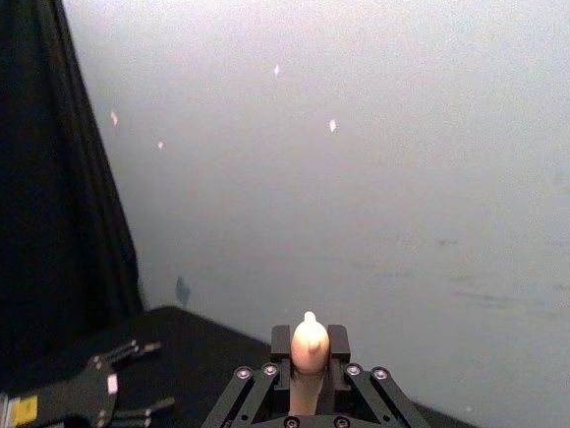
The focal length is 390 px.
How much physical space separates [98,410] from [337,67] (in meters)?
0.440

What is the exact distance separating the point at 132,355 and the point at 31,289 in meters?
0.598

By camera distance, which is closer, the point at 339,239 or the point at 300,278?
the point at 339,239

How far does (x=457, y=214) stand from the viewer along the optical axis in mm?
397

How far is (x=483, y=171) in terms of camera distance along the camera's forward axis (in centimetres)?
36.8

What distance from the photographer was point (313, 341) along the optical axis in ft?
0.472

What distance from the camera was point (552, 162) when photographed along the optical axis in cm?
32.7

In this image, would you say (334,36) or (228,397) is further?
(334,36)

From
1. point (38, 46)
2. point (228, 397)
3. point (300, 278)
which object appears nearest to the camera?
point (228, 397)

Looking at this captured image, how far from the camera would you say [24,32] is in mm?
861

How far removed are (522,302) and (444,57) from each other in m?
0.250

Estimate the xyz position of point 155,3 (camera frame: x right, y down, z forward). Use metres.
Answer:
(-0.221, -0.361, 0.662)

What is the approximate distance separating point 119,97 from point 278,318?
0.580 meters

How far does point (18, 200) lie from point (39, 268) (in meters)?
0.160

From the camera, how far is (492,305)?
1.296 feet

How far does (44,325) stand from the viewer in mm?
899

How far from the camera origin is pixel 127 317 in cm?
99.4

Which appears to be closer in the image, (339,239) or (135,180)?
(339,239)

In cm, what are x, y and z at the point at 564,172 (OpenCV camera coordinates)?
(23.8, -3.5, 32.3)

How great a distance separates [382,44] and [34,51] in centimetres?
84.0

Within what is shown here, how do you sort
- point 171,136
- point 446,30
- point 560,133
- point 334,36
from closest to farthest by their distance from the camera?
point 560,133 < point 446,30 < point 334,36 < point 171,136

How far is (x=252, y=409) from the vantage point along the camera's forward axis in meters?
0.115

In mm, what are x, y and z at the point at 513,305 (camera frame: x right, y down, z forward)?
(229, 92, 381)
